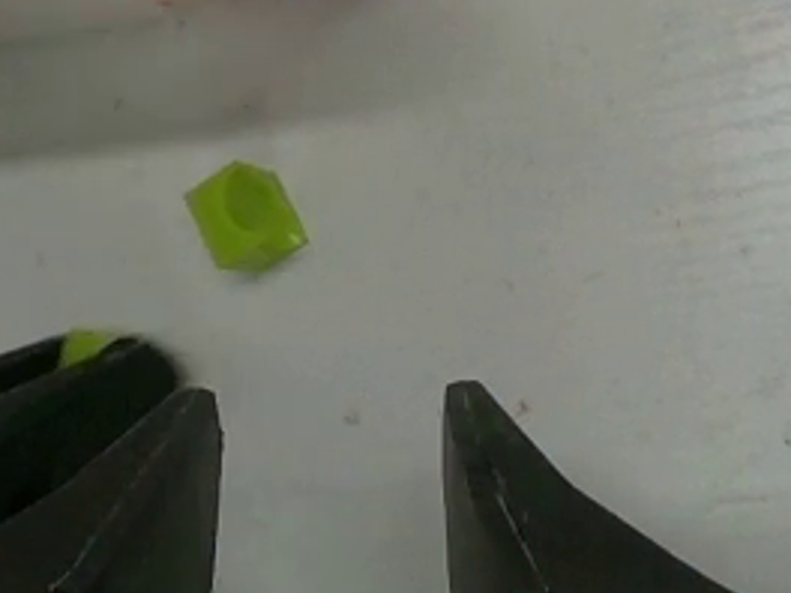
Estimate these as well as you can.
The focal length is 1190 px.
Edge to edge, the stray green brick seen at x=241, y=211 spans 1.7 cm.
